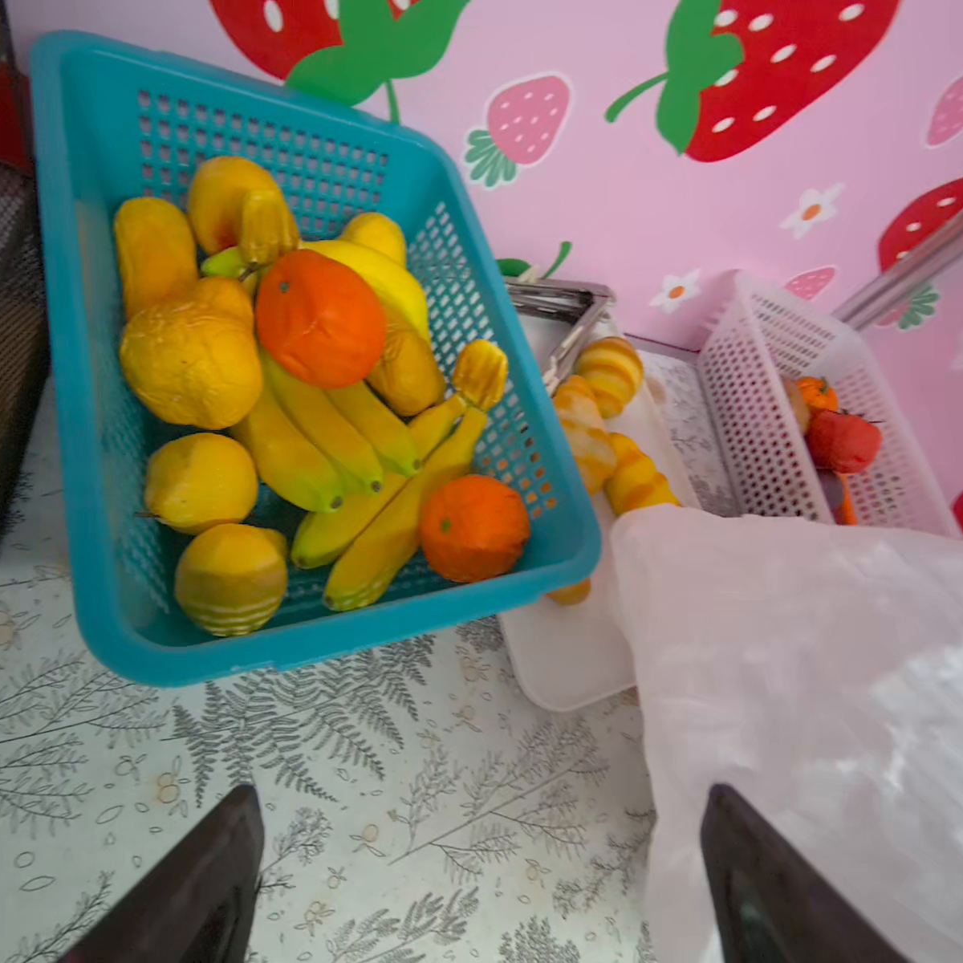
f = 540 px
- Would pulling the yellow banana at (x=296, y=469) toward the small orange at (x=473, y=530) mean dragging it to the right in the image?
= yes
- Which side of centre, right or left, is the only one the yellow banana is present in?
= left
